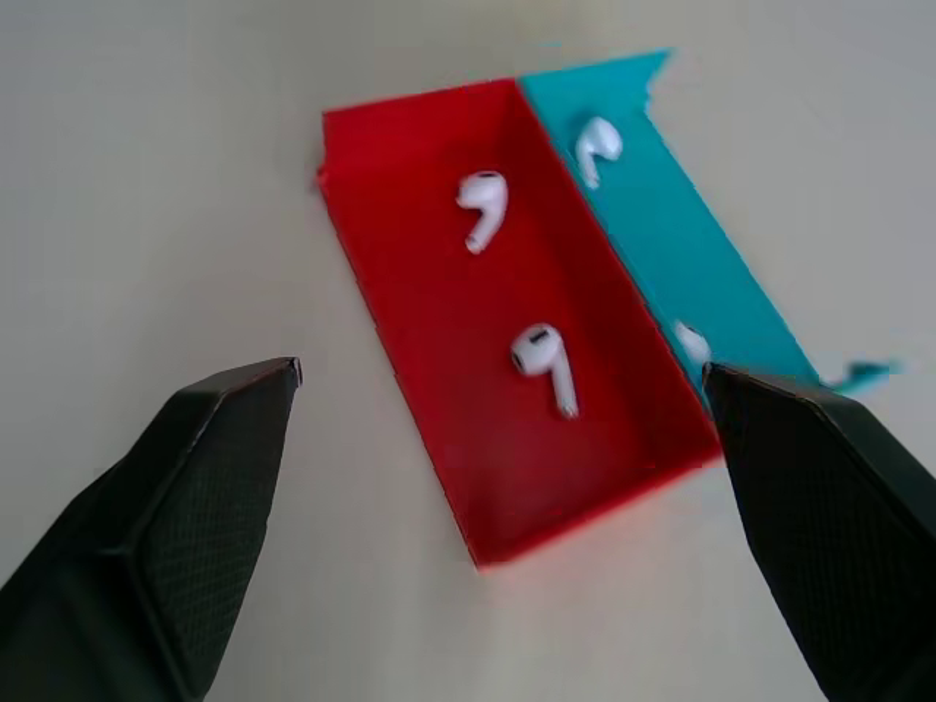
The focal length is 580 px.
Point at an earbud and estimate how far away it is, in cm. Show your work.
Pixel: (483, 190)
Edges: (481, 171), (481, 250)
Size in pixels = 250 − 171 = 79 px
Real size ≈ 3.2 cm
Distance = focal length × real size / size in pixels = 580 × 3.2 / 79 = 23.5 cm
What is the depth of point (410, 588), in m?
0.173
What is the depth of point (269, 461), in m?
0.088
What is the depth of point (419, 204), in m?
0.234
